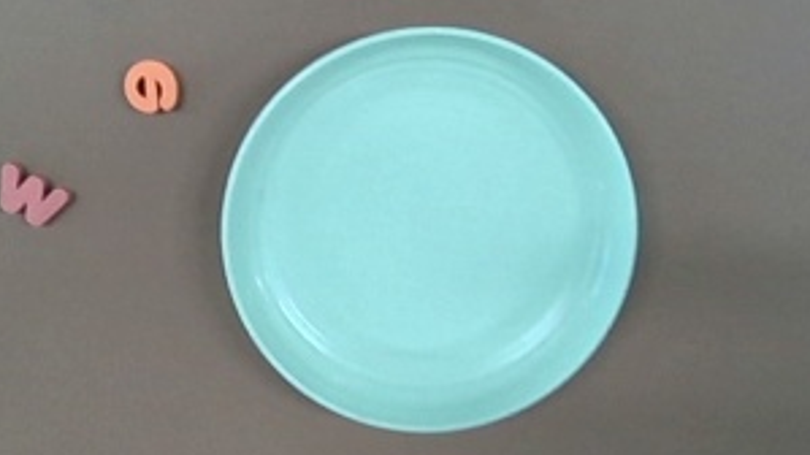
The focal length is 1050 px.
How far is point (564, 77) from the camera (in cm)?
47.8
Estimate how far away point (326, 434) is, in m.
0.56
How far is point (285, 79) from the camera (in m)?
0.51
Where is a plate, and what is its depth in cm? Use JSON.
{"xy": [432, 220], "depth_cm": 52.1}
